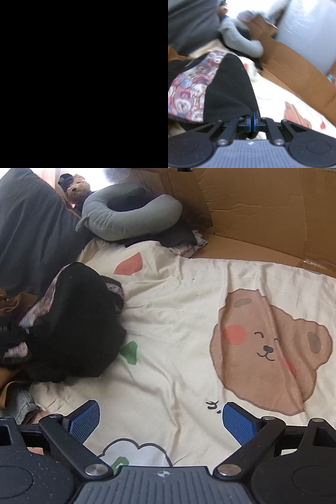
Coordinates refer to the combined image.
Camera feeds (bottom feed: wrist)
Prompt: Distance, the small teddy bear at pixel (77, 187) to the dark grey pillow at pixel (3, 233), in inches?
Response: That's roughly 11.1 in.

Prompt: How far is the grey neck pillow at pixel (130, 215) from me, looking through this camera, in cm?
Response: Roughly 53.1 cm from the viewpoint.

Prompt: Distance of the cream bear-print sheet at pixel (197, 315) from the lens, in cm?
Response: It's about 39.0 cm away.

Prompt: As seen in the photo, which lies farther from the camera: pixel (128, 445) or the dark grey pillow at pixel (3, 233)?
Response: the dark grey pillow at pixel (3, 233)

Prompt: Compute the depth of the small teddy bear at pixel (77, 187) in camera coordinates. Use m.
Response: Maybe 0.590 m.

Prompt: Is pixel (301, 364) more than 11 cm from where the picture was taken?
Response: Yes.

